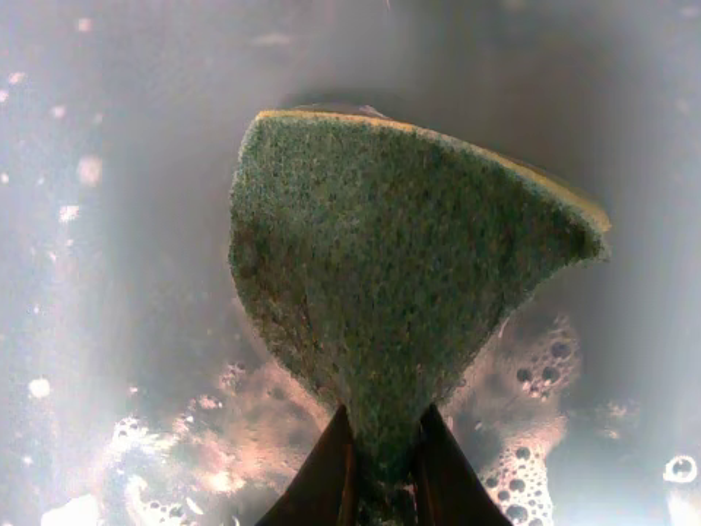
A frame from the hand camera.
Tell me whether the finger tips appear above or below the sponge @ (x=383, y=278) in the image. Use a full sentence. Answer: The finger tips appear below the sponge @ (x=383, y=278) in the image.
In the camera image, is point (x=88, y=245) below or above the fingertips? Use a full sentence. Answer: In the camera image, point (x=88, y=245) is above the fingertips.
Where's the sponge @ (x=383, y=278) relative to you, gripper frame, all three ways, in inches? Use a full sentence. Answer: Move 0.0 inches to the right, 1.3 inches up and 0.1 inches forward.
